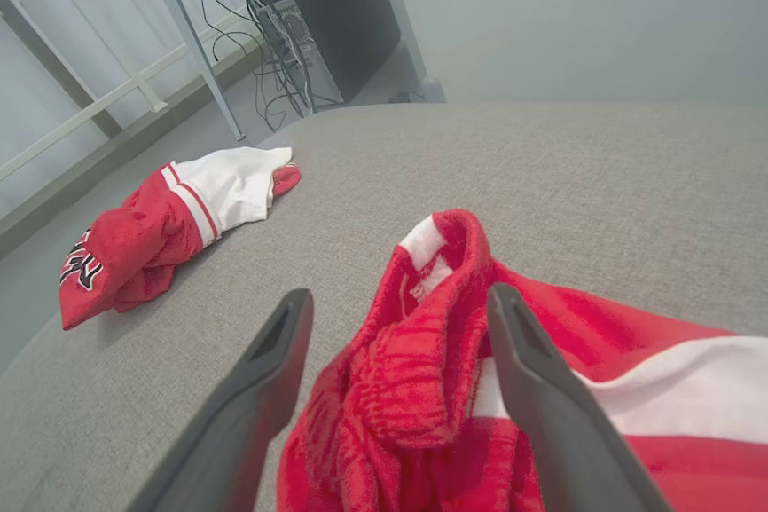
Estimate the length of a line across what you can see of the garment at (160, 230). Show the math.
Actual span ≈ 20.5 cm
Opposite edges: (60, 304), (271, 150)
Apparent span = √((271 − 60)² + (304 − 150)²) = 261 px
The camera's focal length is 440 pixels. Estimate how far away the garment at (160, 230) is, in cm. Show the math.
Depth = focal length × actual span / apparent span = 440 × 20.5 / 261 = 34.6 cm
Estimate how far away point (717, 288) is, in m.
0.17
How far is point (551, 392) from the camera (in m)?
0.07
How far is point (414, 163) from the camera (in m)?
0.34
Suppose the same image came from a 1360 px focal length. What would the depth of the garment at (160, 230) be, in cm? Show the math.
Depth = focal length × actual span / apparent span = 1360 × 20.5 / 261 = 106.8 cm
